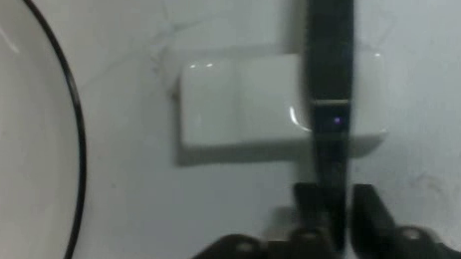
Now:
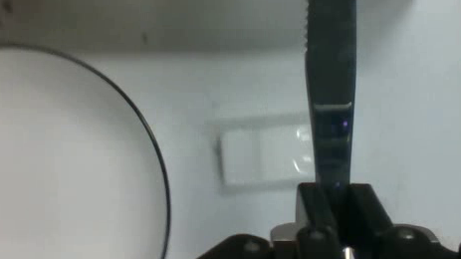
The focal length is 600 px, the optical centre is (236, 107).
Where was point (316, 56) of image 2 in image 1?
moved
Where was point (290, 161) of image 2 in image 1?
[282, 114]
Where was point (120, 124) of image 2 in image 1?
[22, 46]
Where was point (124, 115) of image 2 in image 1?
[27, 31]
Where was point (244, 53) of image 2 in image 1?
out of view
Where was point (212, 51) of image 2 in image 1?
out of view
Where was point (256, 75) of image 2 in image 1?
out of view
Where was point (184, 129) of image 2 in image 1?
[126, 63]
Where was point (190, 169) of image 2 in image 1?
[132, 126]
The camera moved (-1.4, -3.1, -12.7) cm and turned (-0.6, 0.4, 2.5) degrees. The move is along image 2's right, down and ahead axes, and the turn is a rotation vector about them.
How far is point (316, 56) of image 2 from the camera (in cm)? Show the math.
Same point in image 1: it moved, so can't triangulate
Estimated depth: about 17.3 cm
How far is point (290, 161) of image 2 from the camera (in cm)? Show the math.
Same point in image 1: (282, 114)
Lens distortion: small
With the camera's turn undone = (282, 114) rotated by (0.6, -0.4, -2.5) degrees = (278, 106)
Disparity in y = 106 - 161 = -55 px
Pixels from centre = 106 - 107 = -1 px
Depth = (focal length * move down - pixels from centre * move ahead) / disparity = (600 * (-3.1) - (-1) * (-12.7)) / (-55) = (-1860 - 12.7) / (-55) = -1872.7 / (-55) = 34.0 cm
